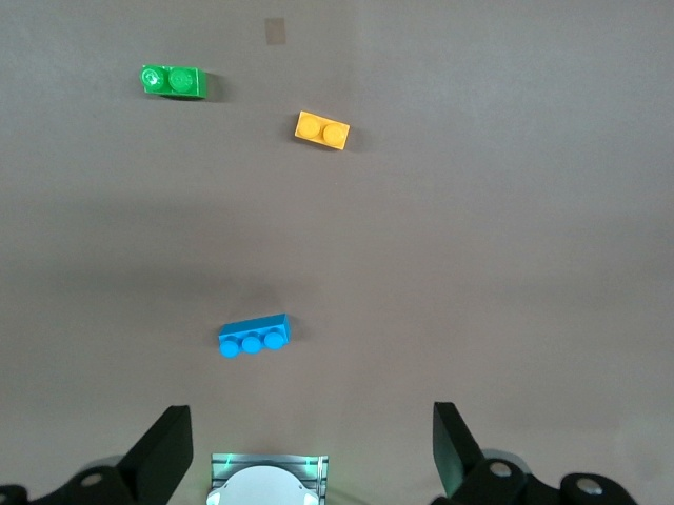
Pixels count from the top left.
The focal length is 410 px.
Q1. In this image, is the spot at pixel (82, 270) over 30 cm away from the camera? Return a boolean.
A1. True

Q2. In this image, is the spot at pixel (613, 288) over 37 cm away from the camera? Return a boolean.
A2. True

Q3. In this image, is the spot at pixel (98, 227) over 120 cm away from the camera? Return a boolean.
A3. False

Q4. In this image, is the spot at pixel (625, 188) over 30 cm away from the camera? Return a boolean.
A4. True

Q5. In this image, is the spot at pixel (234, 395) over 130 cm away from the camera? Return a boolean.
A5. False

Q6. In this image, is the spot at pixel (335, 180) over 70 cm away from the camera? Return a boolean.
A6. False

